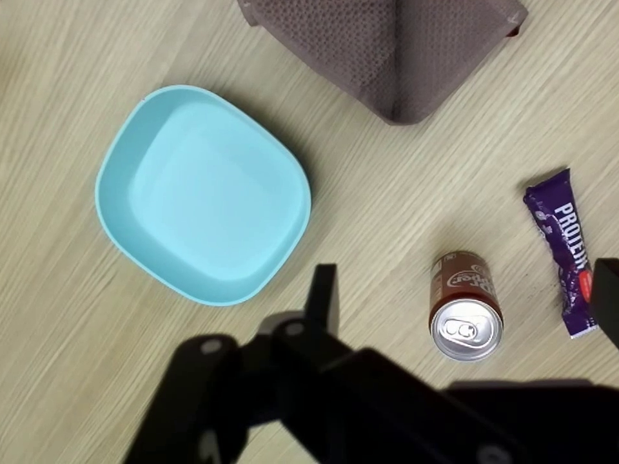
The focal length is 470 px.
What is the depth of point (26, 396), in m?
0.562
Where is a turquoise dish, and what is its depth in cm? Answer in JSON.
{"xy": [202, 187], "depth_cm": 45.7}
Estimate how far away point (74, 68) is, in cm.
43.8
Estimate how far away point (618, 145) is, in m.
0.404
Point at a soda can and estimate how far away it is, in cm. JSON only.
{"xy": [465, 313], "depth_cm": 35.5}
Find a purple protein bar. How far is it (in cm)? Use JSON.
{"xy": [549, 197], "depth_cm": 40.2}
